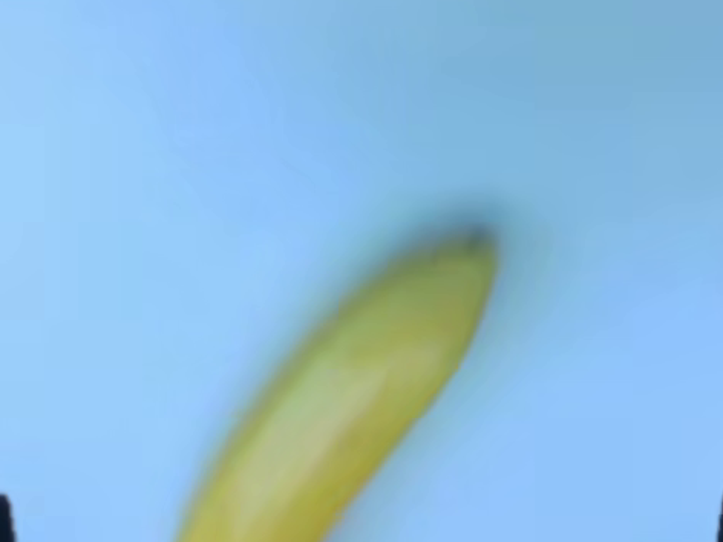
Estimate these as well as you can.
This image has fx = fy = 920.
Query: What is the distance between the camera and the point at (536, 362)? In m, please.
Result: 0.233 metres
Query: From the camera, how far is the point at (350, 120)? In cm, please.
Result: 21.8 centimetres
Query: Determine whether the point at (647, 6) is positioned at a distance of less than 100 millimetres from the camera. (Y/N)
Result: N
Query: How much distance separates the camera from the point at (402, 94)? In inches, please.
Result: 8.5 inches
